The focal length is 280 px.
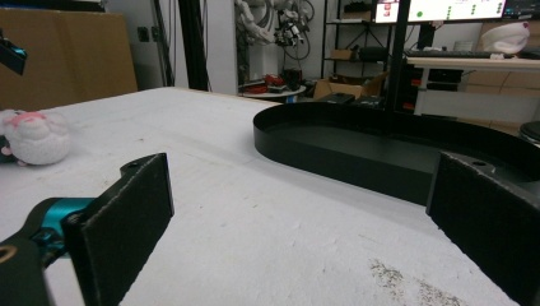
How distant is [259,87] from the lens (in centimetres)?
303.1

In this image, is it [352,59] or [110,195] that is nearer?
[110,195]

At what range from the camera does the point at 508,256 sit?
0.063 meters

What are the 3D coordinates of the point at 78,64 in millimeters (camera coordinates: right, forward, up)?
(-1162, 1661, 532)

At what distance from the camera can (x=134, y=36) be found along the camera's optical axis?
219.2 cm

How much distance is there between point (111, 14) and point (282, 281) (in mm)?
2066

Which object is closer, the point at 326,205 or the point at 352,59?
the point at 326,205

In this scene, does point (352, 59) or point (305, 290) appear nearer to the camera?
point (305, 290)

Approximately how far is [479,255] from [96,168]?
32.7 centimetres

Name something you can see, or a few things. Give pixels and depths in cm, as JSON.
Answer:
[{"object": "black tray", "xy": [382, 147], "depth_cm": 33.3}]

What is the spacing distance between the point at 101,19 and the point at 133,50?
0.584 m

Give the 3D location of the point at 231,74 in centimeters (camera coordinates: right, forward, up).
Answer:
(-37.5, 264.8, 74.4)

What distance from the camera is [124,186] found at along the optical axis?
0.228ft

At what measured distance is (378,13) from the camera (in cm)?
152.5

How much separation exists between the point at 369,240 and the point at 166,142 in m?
0.277

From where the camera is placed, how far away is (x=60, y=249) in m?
0.066

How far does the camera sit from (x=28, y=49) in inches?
58.74

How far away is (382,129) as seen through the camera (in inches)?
14.32
